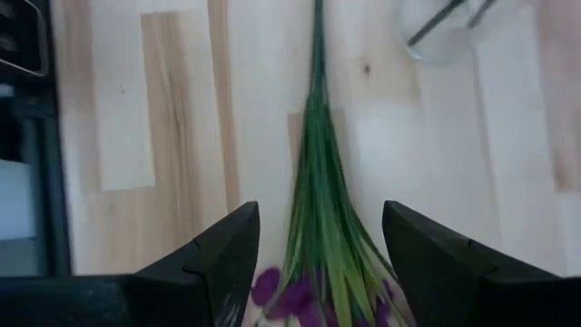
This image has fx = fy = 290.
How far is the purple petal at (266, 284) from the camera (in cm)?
18.0
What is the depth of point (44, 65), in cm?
18.7
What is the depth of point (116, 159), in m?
0.19
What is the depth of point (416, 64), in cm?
19.7
